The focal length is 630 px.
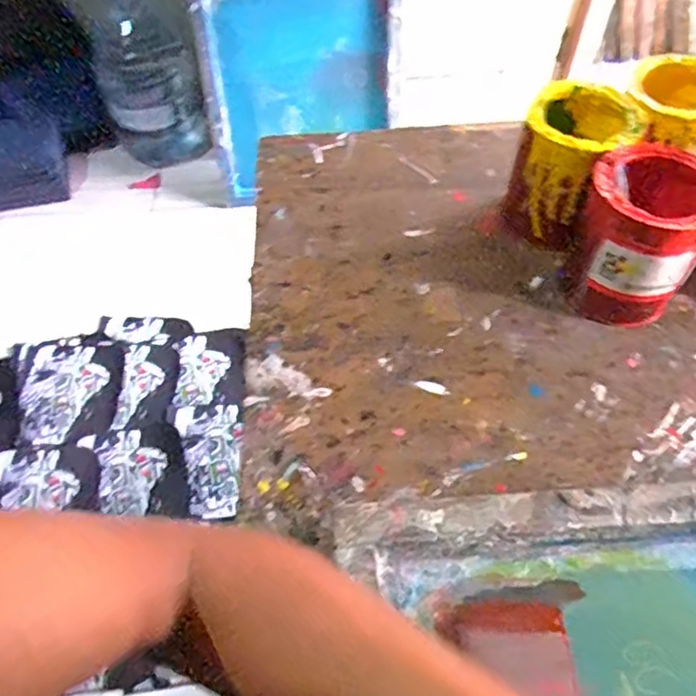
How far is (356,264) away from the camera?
2.250 ft

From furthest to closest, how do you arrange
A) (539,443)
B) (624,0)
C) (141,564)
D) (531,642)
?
1. (624,0)
2. (539,443)
3. (531,642)
4. (141,564)

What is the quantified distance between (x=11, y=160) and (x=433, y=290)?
148.7 cm

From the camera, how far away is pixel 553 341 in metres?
0.622

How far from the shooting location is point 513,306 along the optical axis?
2.127 ft

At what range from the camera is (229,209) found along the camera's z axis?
63.25 inches

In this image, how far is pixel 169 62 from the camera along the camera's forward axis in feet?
5.022

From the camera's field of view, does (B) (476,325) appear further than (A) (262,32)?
No

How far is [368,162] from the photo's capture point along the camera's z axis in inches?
30.87

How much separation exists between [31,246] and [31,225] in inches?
2.55

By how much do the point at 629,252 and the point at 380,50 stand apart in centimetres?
109.5

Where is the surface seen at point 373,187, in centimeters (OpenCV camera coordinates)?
(3.1, -19.4, 75.8)

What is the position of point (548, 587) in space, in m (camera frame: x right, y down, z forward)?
(0.151, 0.180, 0.489)

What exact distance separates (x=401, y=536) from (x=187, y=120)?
1.464 m

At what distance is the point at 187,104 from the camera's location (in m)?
1.630

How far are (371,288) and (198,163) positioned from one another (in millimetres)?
1151

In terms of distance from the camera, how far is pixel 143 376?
1.365 metres

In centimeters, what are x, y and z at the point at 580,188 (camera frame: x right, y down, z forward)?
(22.4, -15.4, 61.0)

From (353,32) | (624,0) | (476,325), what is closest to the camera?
(476,325)

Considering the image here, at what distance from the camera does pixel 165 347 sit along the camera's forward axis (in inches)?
55.40

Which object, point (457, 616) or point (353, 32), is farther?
point (353, 32)

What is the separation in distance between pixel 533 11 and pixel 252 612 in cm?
159.7

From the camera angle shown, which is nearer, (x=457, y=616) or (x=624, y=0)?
(x=457, y=616)
